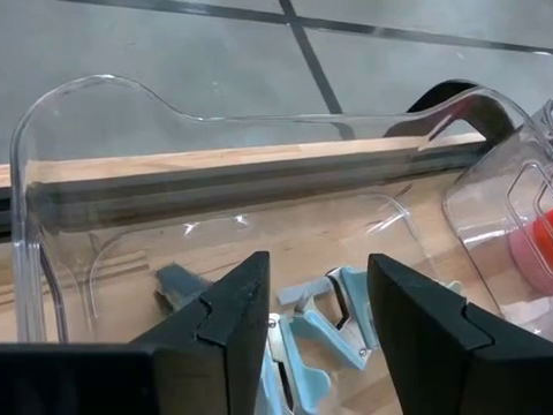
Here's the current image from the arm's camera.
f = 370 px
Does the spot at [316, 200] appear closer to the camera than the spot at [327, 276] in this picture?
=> No.
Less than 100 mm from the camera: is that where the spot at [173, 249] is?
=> No.
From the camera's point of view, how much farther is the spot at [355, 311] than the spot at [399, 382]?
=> 130 mm.
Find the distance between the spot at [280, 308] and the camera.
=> 216 mm.
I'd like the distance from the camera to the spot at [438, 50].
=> 2234 mm.
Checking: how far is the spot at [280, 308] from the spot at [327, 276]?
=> 33 mm.
